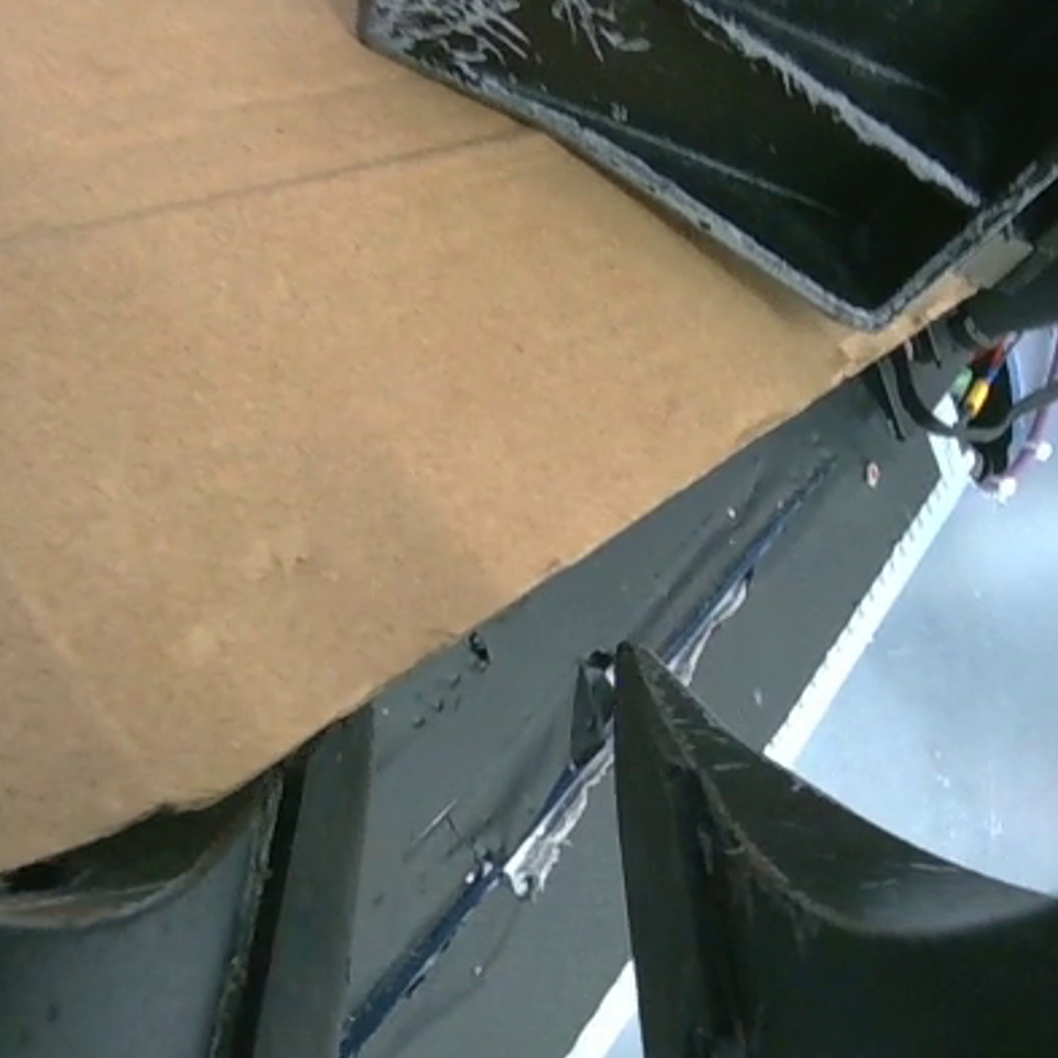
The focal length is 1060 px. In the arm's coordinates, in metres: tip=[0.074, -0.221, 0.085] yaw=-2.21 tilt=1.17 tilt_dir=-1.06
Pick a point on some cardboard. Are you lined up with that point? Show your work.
Cardboard: at (238, 359)
Where the gripper would land if it went straight down: (206, 676)
Offset right in the image ≈ -0.053 m (measured parallel to the ground, though from here the point appears right of the landing spot)
Offset up in the image ≈ 0.030 m
Image right, in the arm's axes = (cos(yaw), sin(yaw)) = (cos(-2.21), sin(-2.21)) = (-0.597, -0.803)
Image up, in the arm's axes = (-sin(yaw), cos(yaw)) = (0.803, -0.597)
Move = offset right × image right + offset up × image up = -0.053 × (-0.597, -0.803) + 0.030 × (0.803, -0.597) = (0.056, 0.025) m
New position = tip + move = (0.074, -0.221) + (0.056, 0.025) = (0.130, -0.196) m
Length of the move = √(0.056² + 0.025²) = 0.061 m
Lined up (within 0.02 m)? 0.061 ≥ 0.02, so no
